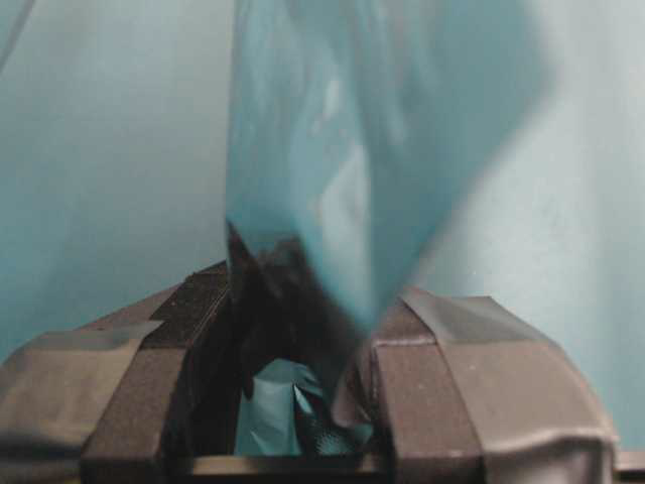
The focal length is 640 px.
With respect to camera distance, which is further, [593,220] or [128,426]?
[593,220]

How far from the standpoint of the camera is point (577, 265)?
7.54 inches

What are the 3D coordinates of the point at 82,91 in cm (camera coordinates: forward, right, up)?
(19.2, -6.8, 4.4)

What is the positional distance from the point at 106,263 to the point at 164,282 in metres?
0.017

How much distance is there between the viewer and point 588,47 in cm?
21.7

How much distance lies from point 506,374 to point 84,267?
12.9 centimetres

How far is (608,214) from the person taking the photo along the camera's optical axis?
0.198 meters

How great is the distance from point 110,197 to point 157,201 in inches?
0.52

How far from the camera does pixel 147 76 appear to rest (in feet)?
0.641

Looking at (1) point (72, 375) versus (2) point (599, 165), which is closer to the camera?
(1) point (72, 375)

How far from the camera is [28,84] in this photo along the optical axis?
190 mm

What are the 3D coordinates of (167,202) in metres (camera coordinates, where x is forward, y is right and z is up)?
(0.184, -0.041, 0.010)

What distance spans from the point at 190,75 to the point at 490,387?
0.492ft

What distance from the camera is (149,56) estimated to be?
0.645 ft

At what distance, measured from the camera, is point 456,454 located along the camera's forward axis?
0.226 ft

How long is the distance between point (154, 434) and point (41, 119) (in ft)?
0.468

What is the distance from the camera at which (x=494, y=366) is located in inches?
3.21

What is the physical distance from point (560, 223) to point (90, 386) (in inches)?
6.27

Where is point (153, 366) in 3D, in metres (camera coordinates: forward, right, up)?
(0.083, -0.020, -0.017)

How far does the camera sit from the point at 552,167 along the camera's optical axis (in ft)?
0.667

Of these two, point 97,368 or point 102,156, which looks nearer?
point 97,368
